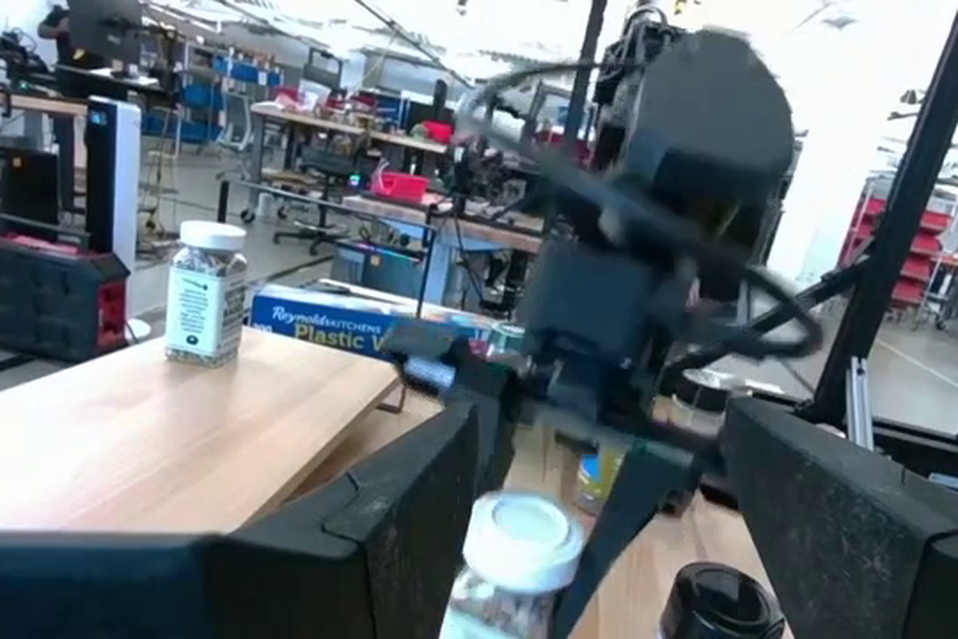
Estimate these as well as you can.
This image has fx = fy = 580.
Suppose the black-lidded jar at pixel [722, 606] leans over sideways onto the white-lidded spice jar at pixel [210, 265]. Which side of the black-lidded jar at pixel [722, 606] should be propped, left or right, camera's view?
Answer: left
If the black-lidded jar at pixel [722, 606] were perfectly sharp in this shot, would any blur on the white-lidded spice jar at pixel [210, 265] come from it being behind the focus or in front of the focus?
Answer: behind the focus
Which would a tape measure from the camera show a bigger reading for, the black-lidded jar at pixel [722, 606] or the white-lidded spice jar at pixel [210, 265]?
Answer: the white-lidded spice jar
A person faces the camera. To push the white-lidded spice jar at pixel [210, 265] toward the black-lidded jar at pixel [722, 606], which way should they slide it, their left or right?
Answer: left
